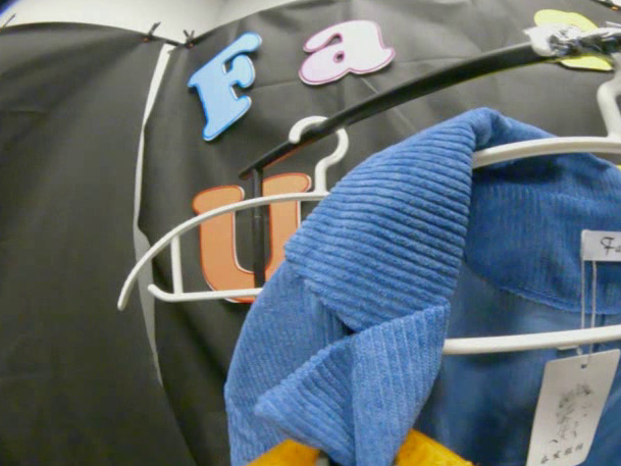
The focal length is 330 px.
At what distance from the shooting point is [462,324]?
0.115 m

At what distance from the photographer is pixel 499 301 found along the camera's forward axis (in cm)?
10.8

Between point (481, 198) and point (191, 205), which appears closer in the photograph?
point (481, 198)

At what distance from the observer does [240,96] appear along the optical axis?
0.714m

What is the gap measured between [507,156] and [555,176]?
26 millimetres

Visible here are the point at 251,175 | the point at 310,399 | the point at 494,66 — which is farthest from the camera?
the point at 251,175

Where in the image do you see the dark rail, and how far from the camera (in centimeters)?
(421, 86), 18.4 centimeters

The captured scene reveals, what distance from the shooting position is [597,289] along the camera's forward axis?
0.090 metres

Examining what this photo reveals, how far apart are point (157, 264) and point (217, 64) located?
2.029ft

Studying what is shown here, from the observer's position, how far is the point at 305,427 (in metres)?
0.091

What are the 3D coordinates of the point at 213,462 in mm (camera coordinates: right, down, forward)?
(-324, 733, 701)

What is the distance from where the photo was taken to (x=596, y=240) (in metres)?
0.092

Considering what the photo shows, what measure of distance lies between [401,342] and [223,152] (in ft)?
2.340

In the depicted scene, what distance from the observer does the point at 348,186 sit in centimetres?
11.1

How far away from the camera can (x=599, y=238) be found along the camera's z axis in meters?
0.091

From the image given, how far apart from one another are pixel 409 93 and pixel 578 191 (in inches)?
5.30

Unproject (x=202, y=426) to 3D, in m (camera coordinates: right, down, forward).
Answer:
(-0.326, 0.582, 0.717)

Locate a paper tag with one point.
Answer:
(570, 411)

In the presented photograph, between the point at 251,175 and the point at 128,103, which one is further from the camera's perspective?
the point at 128,103

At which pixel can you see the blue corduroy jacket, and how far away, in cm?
(361, 314), 9.5 cm
